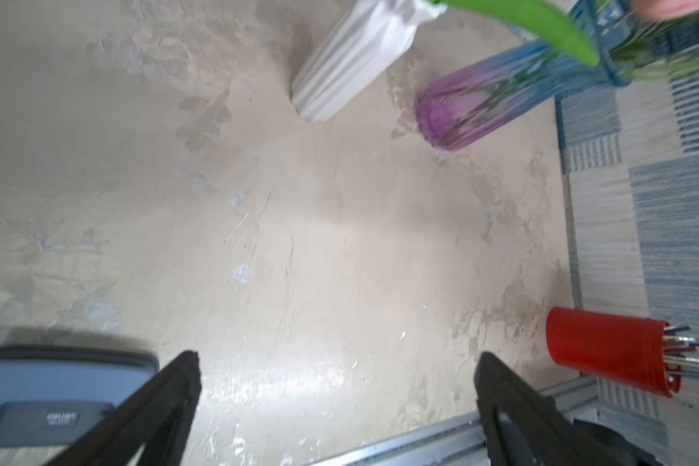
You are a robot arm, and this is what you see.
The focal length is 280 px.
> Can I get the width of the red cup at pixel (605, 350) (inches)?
It's about 4.2 inches across.
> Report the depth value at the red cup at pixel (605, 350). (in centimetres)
About 48.4 centimetres.
